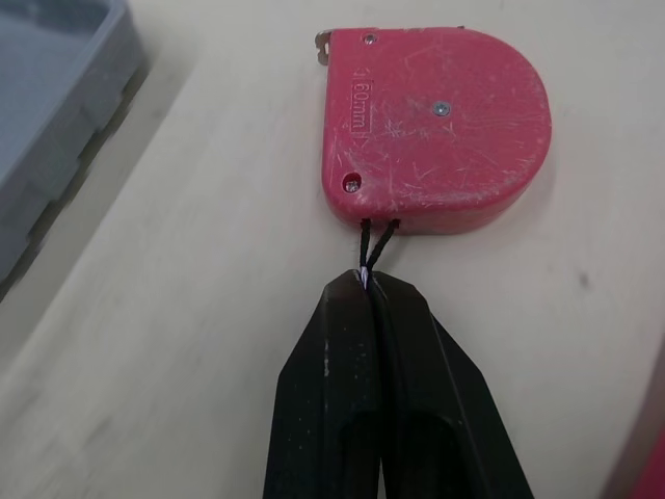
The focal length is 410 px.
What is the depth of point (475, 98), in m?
0.10
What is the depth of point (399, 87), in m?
0.10
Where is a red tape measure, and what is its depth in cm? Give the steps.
Location: (435, 125)
Edge pixels: (324, 132), (551, 129)
Size in the image = √((551 − 324)² + (132 − 129)²) = 227 px
Physical size ≈ 5.6 cm
Depth = focal length × physical size ÷ size in the image = 410 × 5.6 ÷ 227 = 10.1 cm
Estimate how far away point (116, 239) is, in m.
0.11
